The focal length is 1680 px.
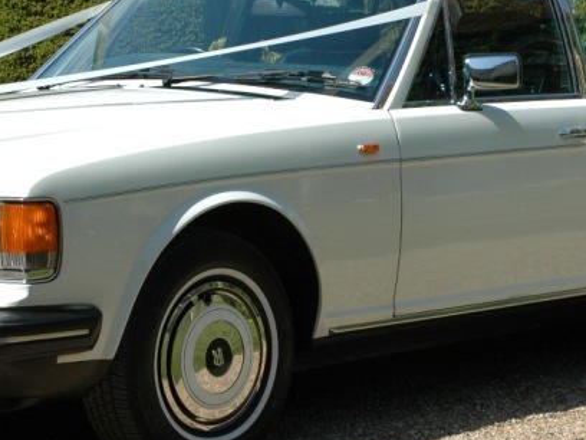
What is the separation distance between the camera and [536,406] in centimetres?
614

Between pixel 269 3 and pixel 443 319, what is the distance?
1.30 metres

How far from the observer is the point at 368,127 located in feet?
18.0

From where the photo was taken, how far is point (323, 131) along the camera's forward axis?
17.6 ft

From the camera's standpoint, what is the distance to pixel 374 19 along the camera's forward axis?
585cm

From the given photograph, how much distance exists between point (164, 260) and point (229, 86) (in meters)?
0.98

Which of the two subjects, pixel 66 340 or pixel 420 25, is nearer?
pixel 66 340

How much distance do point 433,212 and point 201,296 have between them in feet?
3.21

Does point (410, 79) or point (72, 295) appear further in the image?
point (410, 79)

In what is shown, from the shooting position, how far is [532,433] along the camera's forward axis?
5662 millimetres

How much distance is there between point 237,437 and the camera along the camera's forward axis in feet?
17.3

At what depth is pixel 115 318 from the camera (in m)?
4.85

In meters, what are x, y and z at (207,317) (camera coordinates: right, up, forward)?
(-0.26, -0.29, 5.12)

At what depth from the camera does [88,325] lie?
187 inches

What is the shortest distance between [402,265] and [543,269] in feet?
2.41

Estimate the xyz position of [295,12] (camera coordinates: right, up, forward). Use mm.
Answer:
(8, 744, 6006)

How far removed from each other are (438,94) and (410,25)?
0.86ft

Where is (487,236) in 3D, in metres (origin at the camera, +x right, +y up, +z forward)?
(0.68, -0.06, 5.88)

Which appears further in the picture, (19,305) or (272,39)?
(272,39)

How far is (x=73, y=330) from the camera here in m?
4.72

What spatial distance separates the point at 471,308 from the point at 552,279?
409mm
